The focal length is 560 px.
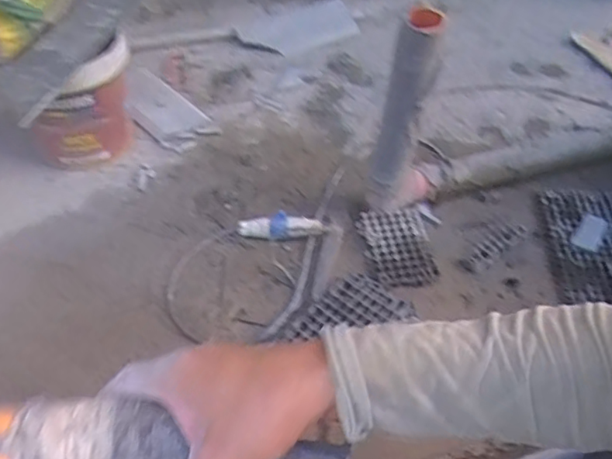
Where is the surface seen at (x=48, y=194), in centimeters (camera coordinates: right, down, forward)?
(-67.4, -9.0, 148.0)

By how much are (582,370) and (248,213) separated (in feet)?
3.843

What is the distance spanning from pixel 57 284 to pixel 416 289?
2.682 ft

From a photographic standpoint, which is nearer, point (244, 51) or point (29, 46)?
point (29, 46)

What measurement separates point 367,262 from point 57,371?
0.708 metres

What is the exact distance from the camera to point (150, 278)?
4.281 ft

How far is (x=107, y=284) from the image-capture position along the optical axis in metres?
1.293

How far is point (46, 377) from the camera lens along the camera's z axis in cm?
111.5

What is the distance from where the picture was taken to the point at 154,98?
176.8 cm

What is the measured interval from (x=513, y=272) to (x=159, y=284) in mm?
841

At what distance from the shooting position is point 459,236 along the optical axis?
4.720 feet

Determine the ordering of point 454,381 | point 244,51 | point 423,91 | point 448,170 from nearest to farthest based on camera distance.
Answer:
point 454,381, point 423,91, point 448,170, point 244,51

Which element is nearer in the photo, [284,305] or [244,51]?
[284,305]

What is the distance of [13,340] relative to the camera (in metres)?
1.183

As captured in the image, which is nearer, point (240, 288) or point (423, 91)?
point (423, 91)

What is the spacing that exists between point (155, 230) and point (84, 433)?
1115 mm

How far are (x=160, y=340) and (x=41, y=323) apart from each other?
26.2cm

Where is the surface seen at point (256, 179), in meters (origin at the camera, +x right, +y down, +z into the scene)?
(-0.137, -0.138, 1.555)

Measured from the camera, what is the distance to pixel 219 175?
1562 mm

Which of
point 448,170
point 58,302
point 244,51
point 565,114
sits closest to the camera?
point 58,302

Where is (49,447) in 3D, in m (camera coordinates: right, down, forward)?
(-0.146, 0.125, 0.322)

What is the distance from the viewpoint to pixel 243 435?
0.304 meters

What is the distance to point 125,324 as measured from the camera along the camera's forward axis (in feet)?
3.873
